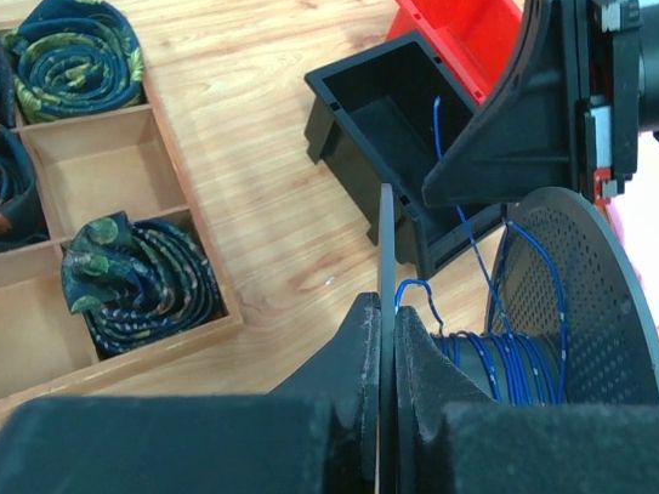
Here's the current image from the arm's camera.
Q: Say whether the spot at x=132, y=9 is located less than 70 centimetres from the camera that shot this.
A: yes
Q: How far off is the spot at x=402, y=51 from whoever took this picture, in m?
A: roughly 0.442 metres
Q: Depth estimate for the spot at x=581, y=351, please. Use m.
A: roughly 0.150 metres
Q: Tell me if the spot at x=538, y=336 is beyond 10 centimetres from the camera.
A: yes
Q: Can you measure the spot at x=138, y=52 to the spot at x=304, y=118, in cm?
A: roughly 14.6 centimetres
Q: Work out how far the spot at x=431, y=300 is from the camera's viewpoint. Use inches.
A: roughly 17.1 inches
